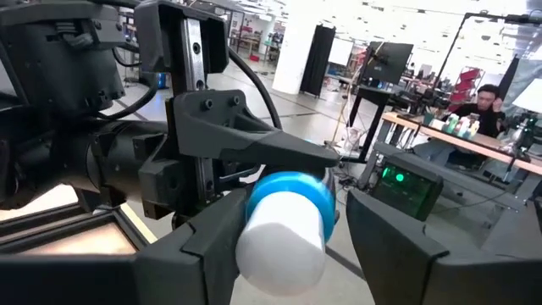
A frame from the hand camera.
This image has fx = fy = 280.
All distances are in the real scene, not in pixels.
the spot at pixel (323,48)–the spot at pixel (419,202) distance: 409.1 cm
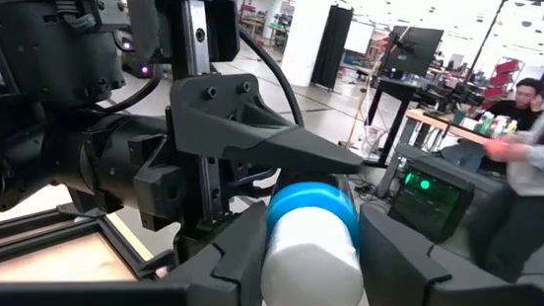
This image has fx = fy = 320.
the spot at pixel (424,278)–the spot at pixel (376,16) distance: 598.6 cm
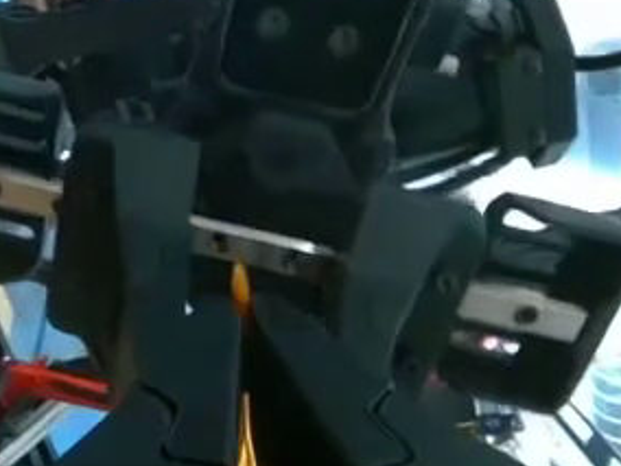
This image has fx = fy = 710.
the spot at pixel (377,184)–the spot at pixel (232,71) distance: 4.8 cm
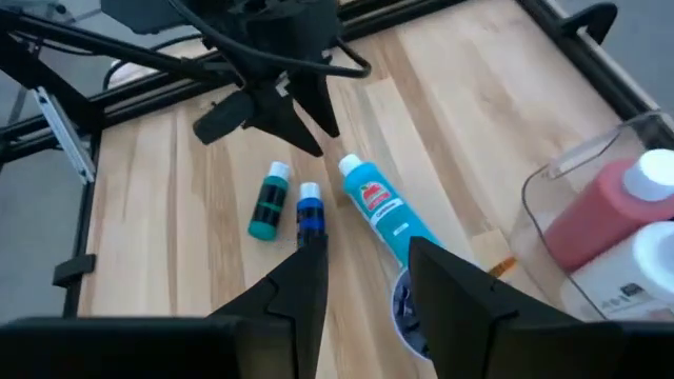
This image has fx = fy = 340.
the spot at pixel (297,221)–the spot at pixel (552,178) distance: 29.9 cm
